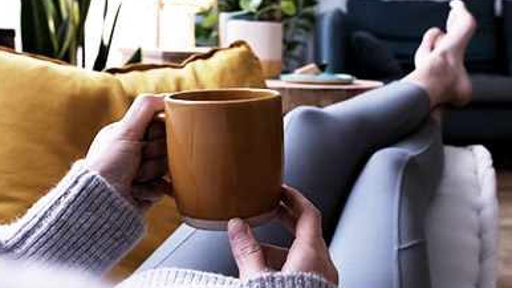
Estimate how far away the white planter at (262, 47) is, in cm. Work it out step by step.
Endpoints: (266, 21), (266, 78)
Actual span ~ 17.7 cm
Span in pixels = 78 - 21 = 57 px
Focal length ~ 580 px
Depth = focal length * actual span / span in pixels = 580 * 17.7 / 57 = 180.1 cm
